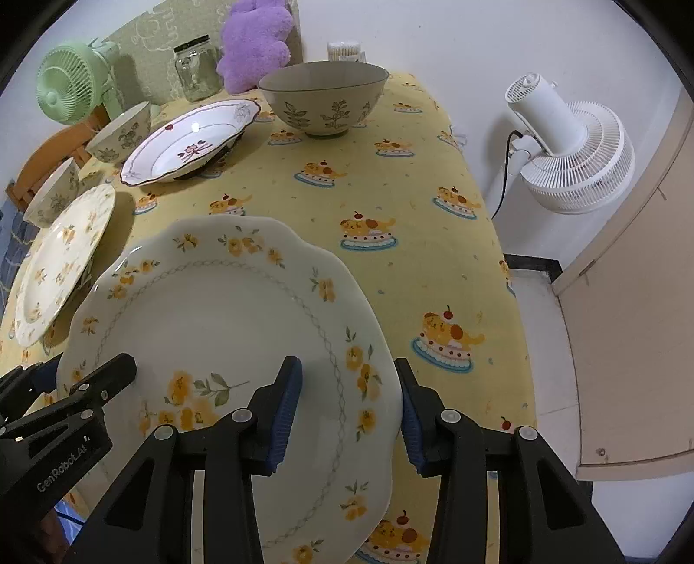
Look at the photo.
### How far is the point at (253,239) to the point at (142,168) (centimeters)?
The distance is about 23 cm.

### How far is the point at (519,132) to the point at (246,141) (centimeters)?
The distance is about 46 cm.

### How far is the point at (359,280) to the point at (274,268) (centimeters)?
The distance is about 5 cm.

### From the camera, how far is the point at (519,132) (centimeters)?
Roughly 35 cm.

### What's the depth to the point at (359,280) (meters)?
Approximately 0.16 m.

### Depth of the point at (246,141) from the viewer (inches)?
I'd say 10 in.

